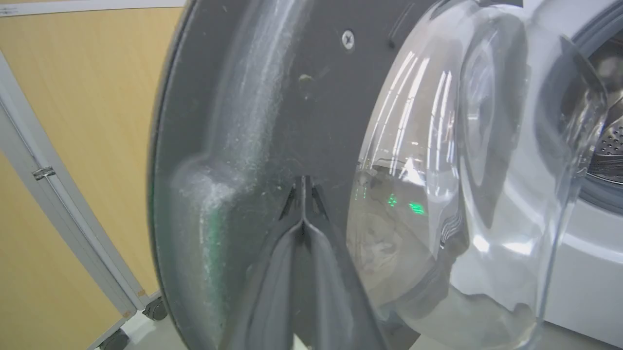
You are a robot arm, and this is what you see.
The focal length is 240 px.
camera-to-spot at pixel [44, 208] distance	48 centimetres.
